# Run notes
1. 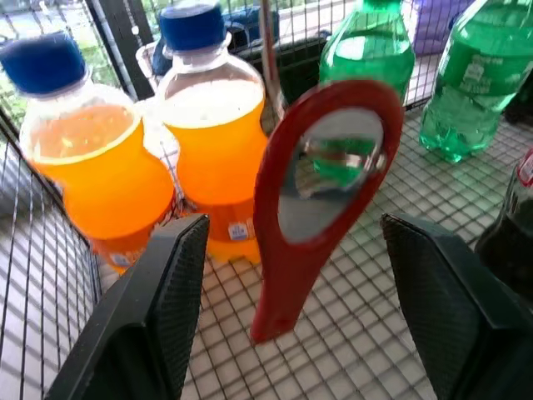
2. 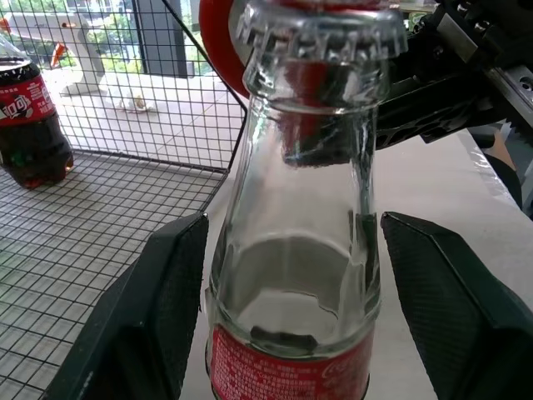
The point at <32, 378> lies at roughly 0.172 meters from the camera.
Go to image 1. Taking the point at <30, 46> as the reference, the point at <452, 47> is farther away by 0.118 meters.
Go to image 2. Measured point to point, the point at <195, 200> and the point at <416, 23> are 0.229 meters apart.
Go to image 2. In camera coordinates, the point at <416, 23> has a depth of 0.134 meters.
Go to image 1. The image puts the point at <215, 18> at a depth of 0.144 meters.
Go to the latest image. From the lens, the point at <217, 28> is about 0.071 meters away.
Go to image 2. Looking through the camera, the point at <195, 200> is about 0.311 meters away.
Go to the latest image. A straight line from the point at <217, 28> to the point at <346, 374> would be 0.087 meters long.
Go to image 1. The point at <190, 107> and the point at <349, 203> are 0.093 meters apart.
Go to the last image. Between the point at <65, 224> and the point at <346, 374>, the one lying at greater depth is the point at <65, 224>.
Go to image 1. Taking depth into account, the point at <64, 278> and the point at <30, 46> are 0.157 meters apart.
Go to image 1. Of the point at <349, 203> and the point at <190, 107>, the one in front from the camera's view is the point at <349, 203>.
